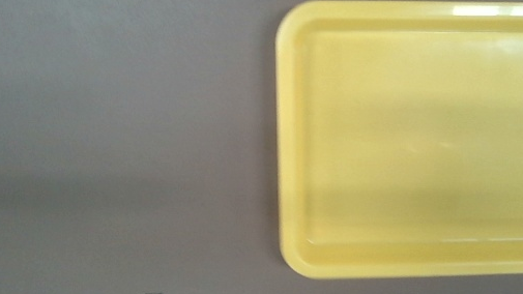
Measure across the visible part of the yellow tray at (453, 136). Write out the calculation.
Real size ~ 26.4 cm
Edge pixels: (458, 3), (458, 273)
Size in pixels = 273 - 3 = 270 px
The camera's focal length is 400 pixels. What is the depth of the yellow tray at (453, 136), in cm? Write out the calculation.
Distance from the camera = focal length * real size / size in pixels = 400 * 26.4 / 270 = 39.1 cm
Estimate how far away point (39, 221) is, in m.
0.41
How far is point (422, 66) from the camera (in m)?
0.38
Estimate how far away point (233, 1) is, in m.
0.36
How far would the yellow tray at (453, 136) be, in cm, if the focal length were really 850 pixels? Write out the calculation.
Distance from the camera = focal length * real size / size in pixels = 850 * 26.4 / 270 = 83.1 cm
